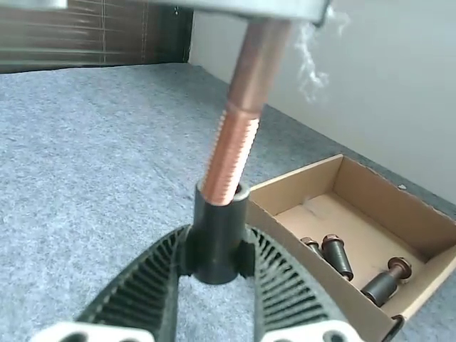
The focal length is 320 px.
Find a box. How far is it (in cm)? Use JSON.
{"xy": [335, 195], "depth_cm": 38.7}
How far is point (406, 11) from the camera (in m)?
0.409
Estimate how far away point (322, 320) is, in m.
0.077
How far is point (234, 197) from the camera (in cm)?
10.1
